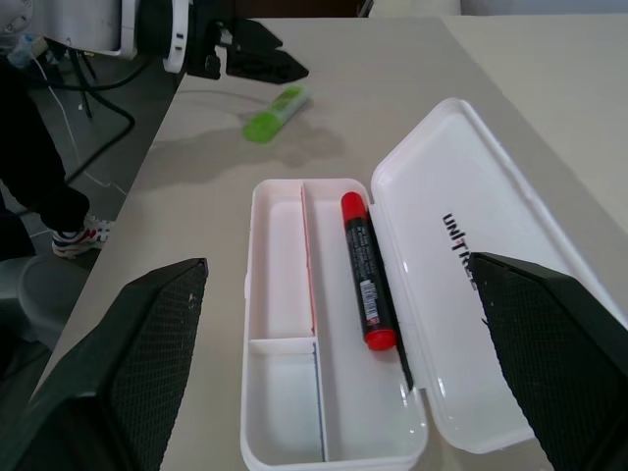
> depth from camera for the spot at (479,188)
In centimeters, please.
20.8 cm
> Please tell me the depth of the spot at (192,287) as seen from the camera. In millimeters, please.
91 mm
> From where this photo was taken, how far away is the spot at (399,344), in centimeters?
21.0 cm
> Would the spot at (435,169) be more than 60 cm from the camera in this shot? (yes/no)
no
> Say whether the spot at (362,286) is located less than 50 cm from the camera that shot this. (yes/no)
yes
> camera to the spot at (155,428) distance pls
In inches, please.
2.7 in
